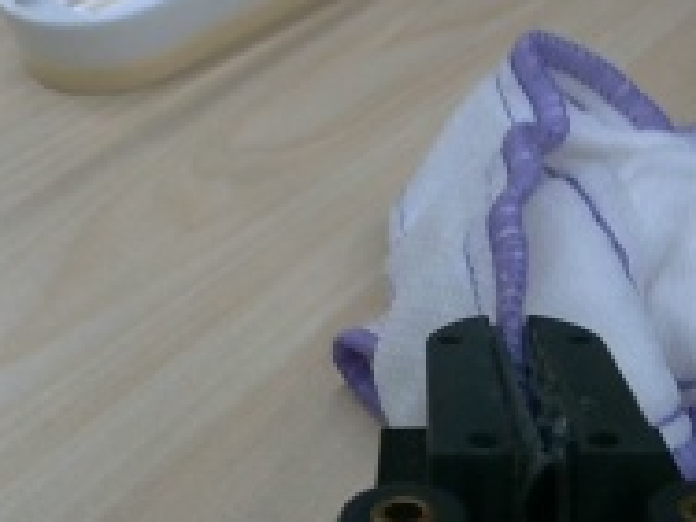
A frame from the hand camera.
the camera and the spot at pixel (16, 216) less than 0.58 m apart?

yes

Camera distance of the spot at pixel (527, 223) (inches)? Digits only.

5

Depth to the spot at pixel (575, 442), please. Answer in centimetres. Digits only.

7

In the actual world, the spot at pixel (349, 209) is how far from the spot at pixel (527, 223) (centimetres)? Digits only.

9

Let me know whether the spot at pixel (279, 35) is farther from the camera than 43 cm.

no

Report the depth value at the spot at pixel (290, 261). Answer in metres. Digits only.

0.21

